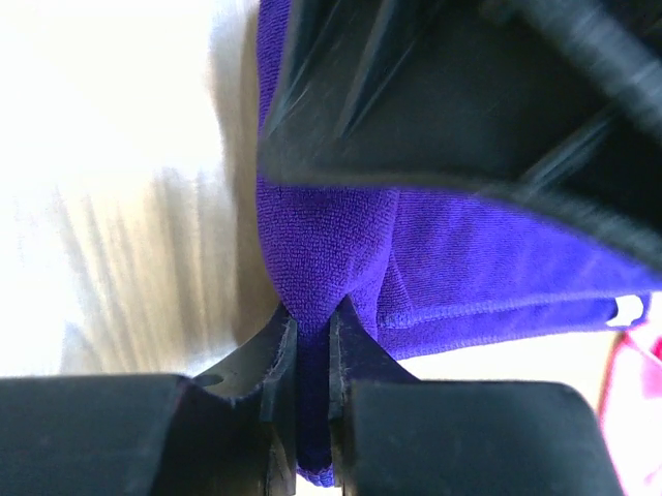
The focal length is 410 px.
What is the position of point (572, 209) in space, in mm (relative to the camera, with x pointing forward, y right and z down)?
(59, 35, -6)

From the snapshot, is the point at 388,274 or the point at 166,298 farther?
the point at 388,274

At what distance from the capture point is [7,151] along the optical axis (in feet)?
0.410

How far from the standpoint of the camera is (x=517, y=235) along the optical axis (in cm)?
21.5

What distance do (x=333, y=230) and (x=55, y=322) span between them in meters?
0.100

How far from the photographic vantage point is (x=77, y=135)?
0.433 feet

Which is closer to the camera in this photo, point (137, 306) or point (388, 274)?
point (137, 306)

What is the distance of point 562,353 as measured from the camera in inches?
10.08

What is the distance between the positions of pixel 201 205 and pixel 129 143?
3.1 cm

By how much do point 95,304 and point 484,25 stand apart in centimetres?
14.2

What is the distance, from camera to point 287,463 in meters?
0.066

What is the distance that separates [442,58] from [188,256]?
0.371 feet

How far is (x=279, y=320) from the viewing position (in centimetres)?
11.4

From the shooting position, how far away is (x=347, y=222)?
128 mm

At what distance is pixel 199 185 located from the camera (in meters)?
0.150

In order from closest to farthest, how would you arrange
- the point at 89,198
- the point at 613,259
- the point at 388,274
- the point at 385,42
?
1. the point at 385,42
2. the point at 89,198
3. the point at 388,274
4. the point at 613,259

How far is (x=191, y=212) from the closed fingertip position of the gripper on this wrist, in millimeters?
58

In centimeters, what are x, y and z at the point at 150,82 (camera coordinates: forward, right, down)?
(13.9, -6.3, -5.8)

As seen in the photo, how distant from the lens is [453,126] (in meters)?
0.077

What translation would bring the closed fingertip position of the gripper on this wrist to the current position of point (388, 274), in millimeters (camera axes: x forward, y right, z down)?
(36, 30, -9)

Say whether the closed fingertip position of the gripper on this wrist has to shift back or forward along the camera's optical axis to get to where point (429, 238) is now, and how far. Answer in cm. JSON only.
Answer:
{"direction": "forward", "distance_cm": 4.6}

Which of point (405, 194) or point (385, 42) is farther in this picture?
point (405, 194)

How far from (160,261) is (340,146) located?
0.087 meters

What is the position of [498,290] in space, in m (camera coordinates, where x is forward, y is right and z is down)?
(0.215, 0.087, 0.021)

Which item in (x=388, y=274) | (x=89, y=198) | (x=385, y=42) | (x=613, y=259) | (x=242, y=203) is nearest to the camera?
(x=385, y=42)

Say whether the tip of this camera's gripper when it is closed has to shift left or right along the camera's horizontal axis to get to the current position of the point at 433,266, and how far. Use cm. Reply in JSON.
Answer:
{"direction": "right", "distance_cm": 5.4}

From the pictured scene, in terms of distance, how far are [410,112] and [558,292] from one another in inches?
7.72
